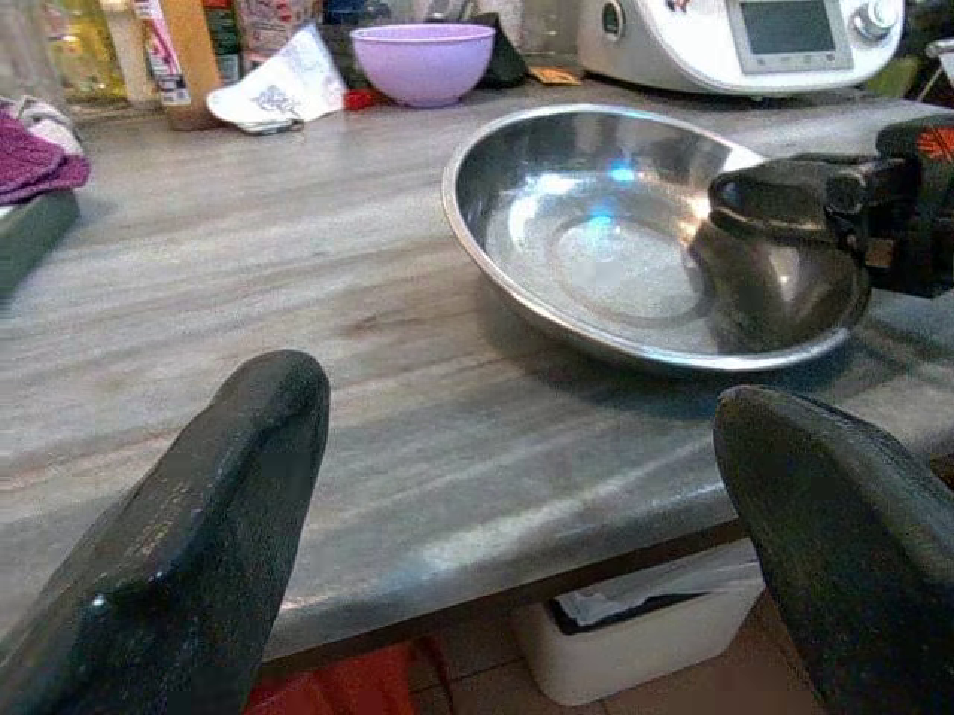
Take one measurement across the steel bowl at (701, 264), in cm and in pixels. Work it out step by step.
True size ≈ 15.0 cm
Opposite edges: (454, 155), (849, 330)
Size in pixels = sqrt((849 - 454)^2 + (330 - 155)^2) = 432 px
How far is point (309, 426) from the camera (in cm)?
9.0
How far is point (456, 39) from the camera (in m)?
0.530
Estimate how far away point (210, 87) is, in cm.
51.0
